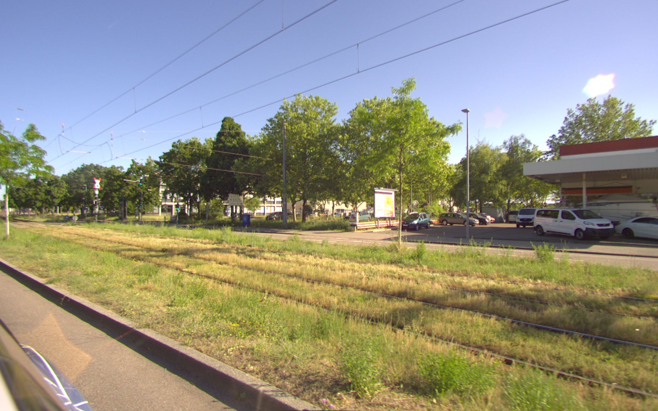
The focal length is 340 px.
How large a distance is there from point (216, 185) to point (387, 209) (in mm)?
21641

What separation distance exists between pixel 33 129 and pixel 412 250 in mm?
19186

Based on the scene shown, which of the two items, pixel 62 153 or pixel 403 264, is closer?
pixel 403 264

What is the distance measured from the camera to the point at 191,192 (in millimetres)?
51728

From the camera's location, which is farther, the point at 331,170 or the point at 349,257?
the point at 331,170

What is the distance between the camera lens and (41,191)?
2696 inches

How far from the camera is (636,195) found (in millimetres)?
27232

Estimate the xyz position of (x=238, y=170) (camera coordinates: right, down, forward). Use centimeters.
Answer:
(-979, -379, 3894)

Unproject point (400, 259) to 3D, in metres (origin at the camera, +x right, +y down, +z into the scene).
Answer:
(2.63, 1.84, 11.77)

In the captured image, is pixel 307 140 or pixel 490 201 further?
pixel 490 201

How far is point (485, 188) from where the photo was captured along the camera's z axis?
5203cm

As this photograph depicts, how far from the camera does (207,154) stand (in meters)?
53.4

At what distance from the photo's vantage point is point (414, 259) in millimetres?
11002

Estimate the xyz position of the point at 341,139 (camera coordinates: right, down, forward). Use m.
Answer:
(1.84, -6.46, 35.31)

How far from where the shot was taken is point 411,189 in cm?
3700

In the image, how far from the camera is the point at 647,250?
660 inches

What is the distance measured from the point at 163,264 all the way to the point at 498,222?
4976cm

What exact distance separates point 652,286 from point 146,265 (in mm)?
13155

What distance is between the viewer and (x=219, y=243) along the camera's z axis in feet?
57.2

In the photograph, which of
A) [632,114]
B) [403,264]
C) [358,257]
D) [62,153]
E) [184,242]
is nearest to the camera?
[403,264]

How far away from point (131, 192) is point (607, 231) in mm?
73041

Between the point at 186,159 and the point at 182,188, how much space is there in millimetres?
10117

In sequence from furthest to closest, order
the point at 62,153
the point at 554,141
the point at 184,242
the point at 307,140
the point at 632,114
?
1. the point at 554,141
2. the point at 632,114
3. the point at 307,140
4. the point at 62,153
5. the point at 184,242
